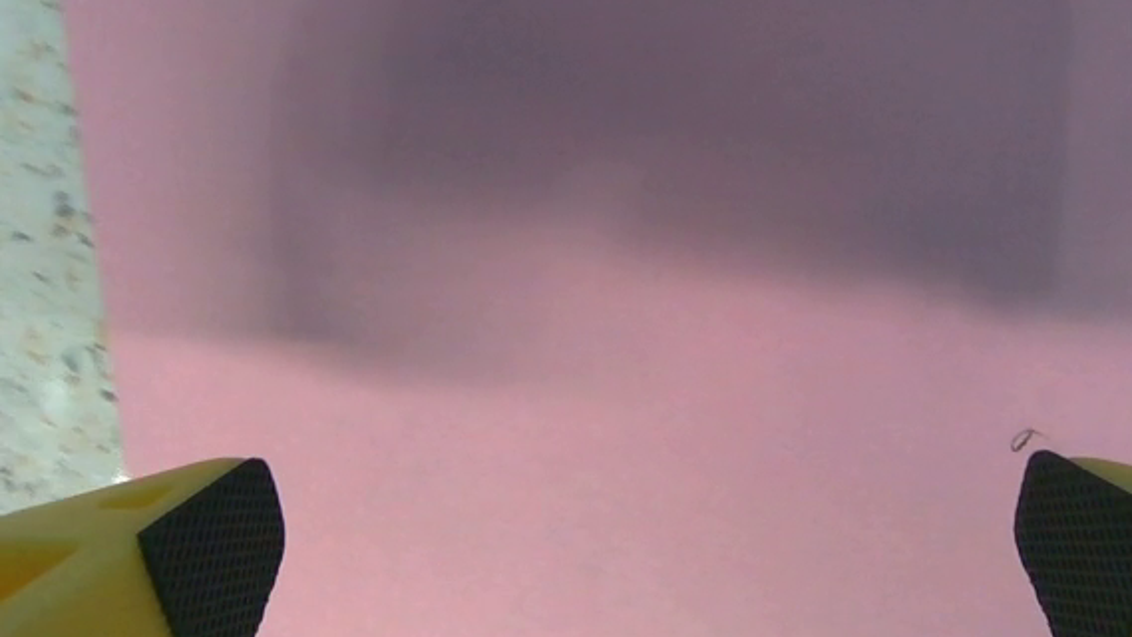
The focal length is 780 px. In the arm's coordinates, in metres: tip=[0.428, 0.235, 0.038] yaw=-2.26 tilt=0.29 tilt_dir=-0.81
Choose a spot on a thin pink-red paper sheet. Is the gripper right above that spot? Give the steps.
Thin pink-red paper sheet: at (633, 259)
Going straight down, the gripper lands at: (643, 401)
Offset right in the picture ≈ -0.002 m
Offset up in the picture ≈ 0.023 m
Picture right, in the arm's axes = (cos(yaw), sin(yaw)) = (cos(-2.26), sin(-2.26)) = (-0.636, -0.772)
Picture up, in the arm's axes = (-sin(yaw), cos(yaw)) = (0.772, -0.636)
Move = offset right × picture right + offset up × picture up = -0.002 × (-0.636, -0.772) + 0.023 × (0.772, -0.636) = (0.019, -0.013) m
Goal = tip + move = (0.428, 0.235) + (0.019, -0.013) = (0.447, 0.222) m
Length of the move = √(0.019² + (-0.013)²) = 0.023 m
Lined up (within 0.02 m)? 0.023 ≥ 0.02, so no
